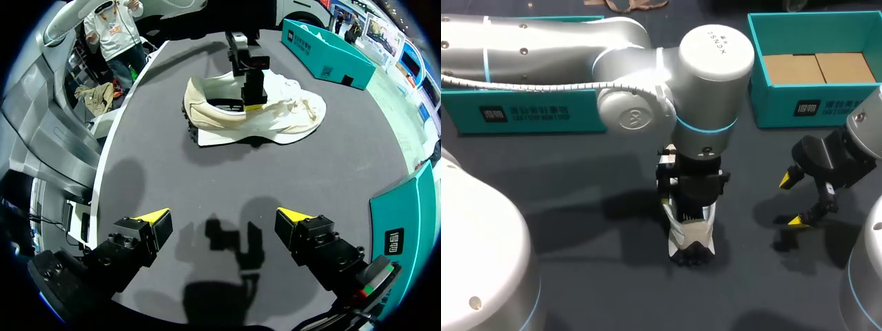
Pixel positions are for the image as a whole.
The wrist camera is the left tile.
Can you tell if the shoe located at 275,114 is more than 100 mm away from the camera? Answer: yes
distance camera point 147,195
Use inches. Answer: 9.5 in
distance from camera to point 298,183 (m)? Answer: 0.229 m
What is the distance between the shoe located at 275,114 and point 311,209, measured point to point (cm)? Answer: 17.1 cm
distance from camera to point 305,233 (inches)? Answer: 2.4 in
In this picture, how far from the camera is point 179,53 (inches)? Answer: 19.9 in
